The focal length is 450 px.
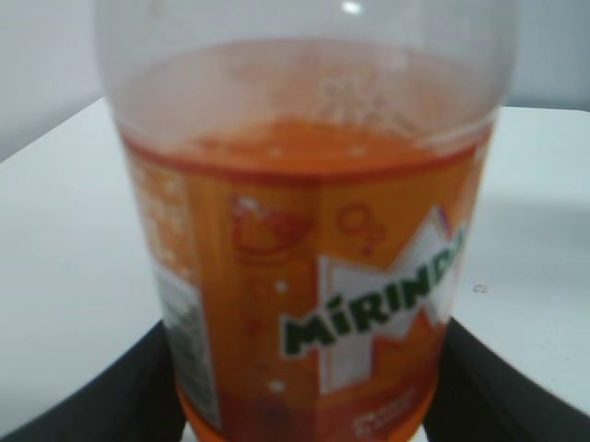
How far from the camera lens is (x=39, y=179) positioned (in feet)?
1.207

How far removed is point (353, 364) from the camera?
0.076 metres

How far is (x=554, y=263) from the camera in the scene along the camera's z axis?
11.59 inches

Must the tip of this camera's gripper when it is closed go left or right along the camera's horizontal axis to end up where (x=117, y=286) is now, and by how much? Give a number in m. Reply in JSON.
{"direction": "left", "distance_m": 0.108}

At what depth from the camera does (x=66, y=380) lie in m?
0.217

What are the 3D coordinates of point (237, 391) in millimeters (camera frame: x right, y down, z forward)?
(-10, 32, 78)

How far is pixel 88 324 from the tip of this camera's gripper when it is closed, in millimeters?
172

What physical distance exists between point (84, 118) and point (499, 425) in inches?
19.06

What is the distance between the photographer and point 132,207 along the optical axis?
0.338 metres

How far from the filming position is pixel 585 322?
0.254 m

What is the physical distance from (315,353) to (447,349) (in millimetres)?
35

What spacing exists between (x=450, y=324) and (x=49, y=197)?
33.0cm

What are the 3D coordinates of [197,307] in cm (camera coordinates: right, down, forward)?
(-1.7, 1.8, 8.1)

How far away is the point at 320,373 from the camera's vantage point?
0.246 feet

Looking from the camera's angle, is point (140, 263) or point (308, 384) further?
point (140, 263)

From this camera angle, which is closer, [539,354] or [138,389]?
[138,389]

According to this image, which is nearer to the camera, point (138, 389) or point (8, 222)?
point (138, 389)

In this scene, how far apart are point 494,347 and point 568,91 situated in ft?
1.273

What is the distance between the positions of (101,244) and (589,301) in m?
0.303

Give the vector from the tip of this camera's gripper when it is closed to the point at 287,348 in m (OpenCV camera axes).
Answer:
(-0.004, -0.012, -0.046)

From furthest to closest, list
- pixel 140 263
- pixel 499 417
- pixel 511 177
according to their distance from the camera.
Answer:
pixel 511 177
pixel 140 263
pixel 499 417

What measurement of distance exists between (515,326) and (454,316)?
3.2 centimetres

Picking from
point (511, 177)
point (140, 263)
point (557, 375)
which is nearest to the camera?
point (557, 375)

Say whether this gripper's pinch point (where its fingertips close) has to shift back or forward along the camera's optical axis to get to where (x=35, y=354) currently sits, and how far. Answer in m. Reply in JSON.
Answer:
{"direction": "forward", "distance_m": 0.109}

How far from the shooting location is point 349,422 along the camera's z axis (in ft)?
0.258

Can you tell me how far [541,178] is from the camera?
0.385 meters

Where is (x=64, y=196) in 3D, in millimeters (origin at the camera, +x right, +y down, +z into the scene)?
(-176, -7, 347)
